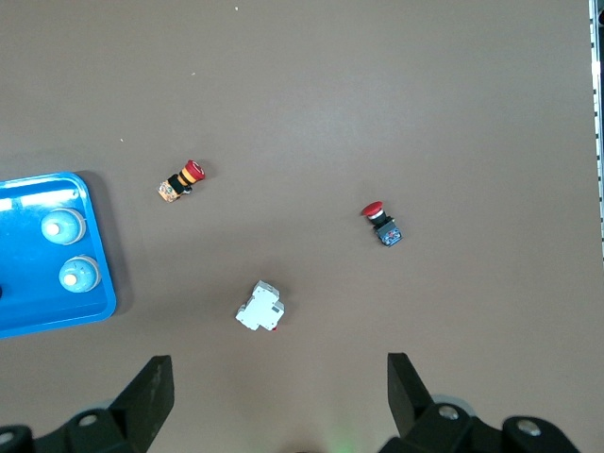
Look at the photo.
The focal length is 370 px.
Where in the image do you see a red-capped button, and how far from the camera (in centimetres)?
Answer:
(380,223), 65.1cm
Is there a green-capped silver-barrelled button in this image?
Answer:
No
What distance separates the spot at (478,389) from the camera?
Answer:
Approximately 72.9cm.
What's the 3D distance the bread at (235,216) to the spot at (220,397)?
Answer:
I can't see the bread here.
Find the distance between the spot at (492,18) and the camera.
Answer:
Around 62.0cm.
